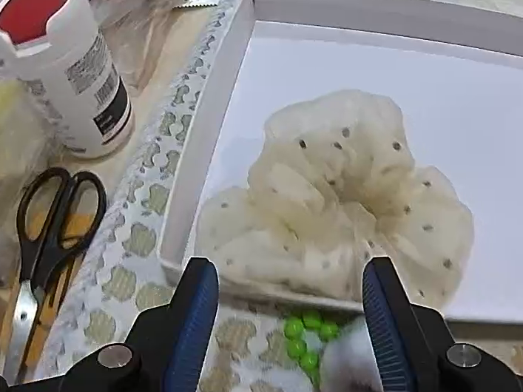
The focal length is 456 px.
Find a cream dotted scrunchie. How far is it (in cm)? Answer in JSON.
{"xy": [337, 205], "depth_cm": 21.3}
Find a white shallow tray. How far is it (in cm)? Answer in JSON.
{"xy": [440, 24], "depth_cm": 30.7}
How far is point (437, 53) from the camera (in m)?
0.31
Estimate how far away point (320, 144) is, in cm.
22.2
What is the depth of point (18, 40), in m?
0.19
